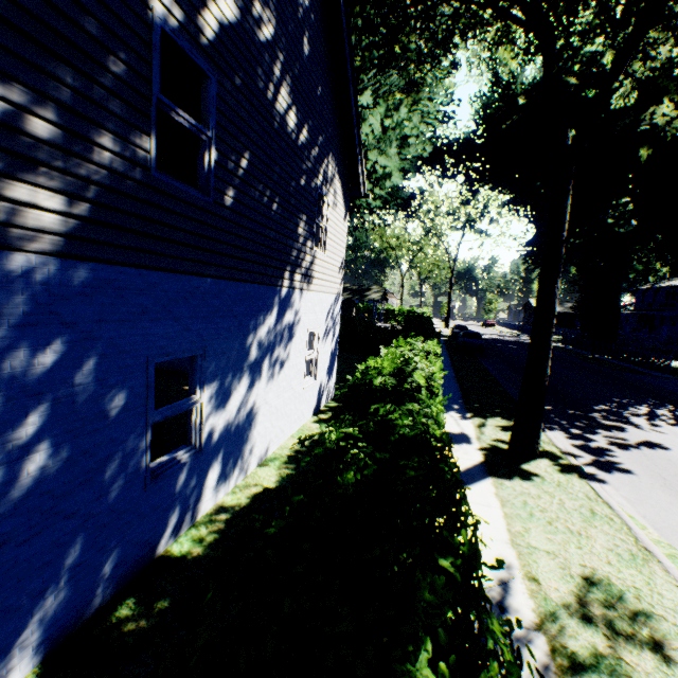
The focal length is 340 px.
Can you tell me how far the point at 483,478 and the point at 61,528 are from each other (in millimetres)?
6523

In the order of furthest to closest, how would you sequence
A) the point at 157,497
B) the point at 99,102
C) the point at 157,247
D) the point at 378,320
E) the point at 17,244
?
the point at 378,320, the point at 157,497, the point at 157,247, the point at 99,102, the point at 17,244

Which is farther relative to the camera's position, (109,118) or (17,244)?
(109,118)

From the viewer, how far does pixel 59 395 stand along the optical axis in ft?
9.48

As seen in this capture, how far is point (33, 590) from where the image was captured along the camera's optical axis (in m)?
2.85

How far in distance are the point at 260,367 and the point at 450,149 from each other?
2986 centimetres

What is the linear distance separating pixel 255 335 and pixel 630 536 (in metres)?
6.76

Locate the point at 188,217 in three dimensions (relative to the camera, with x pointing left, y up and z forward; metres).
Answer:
(1.84, 1.48, 4.12)

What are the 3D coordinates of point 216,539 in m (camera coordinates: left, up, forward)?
(1.66, -2.72, 4.59)

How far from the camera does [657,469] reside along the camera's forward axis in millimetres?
7914

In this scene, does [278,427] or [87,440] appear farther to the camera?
[278,427]

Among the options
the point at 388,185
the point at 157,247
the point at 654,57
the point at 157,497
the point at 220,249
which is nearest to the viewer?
the point at 157,247

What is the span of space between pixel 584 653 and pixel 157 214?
20.5 feet

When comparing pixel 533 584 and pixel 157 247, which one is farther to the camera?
pixel 533 584

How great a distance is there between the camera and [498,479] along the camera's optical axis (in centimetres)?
665

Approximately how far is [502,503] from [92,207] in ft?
22.9

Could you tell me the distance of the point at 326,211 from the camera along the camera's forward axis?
29.9ft

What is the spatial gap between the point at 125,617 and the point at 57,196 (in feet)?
13.2

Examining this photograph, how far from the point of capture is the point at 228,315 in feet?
16.9

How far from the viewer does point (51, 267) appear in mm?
2721

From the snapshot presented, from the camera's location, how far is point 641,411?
12984 millimetres

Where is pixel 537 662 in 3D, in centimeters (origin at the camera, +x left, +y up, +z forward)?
(-188, -306, 320)

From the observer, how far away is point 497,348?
3228 centimetres
